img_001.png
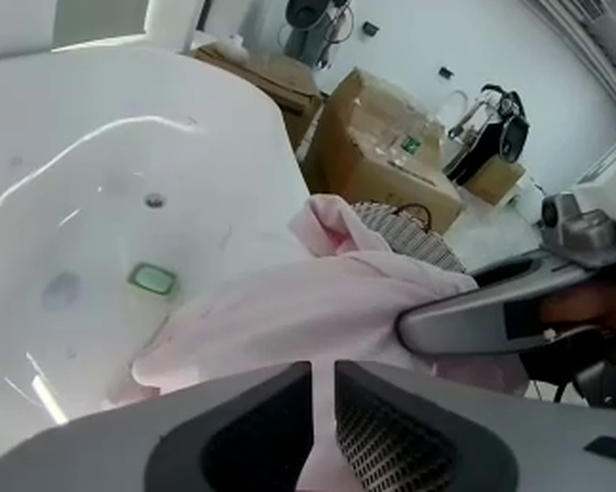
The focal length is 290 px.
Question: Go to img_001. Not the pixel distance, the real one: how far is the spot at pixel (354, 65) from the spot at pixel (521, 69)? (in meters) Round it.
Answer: 2.2 meters

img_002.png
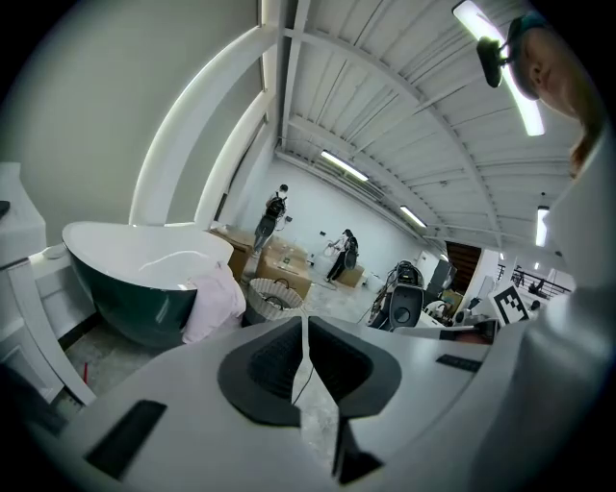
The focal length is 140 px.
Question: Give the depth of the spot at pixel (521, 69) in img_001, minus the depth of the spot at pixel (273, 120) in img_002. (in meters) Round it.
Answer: 0.6 meters

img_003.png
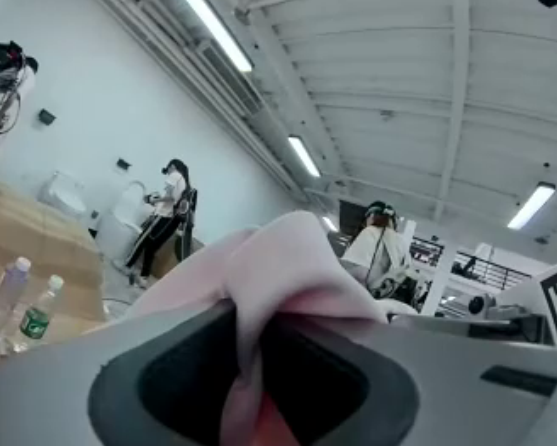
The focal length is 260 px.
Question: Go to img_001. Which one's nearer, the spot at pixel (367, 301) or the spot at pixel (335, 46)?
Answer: the spot at pixel (367, 301)

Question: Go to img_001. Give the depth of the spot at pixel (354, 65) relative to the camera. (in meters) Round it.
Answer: 2.9 meters

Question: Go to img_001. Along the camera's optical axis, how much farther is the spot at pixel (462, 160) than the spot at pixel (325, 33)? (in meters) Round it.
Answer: 0.7 meters

